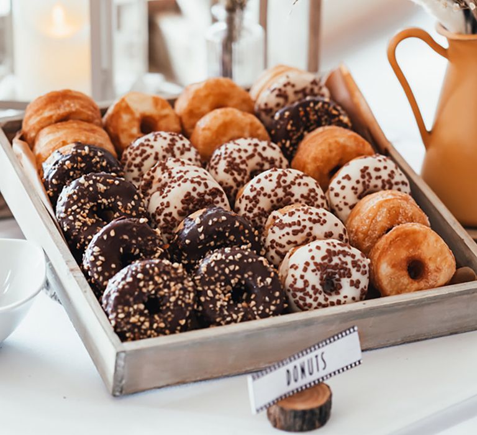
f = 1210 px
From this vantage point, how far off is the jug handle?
The depth at the jug handle is 1.315 m.

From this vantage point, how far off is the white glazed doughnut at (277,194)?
The depth at the white glazed doughnut at (277,194) is 1.193 m.

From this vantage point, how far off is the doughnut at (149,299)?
The depth at the doughnut at (149,299) is 1.047 m.

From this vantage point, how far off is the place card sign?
The depth at the place card sign is 0.984 m.

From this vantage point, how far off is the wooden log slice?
The depth at the wooden log slice is 0.992 m.

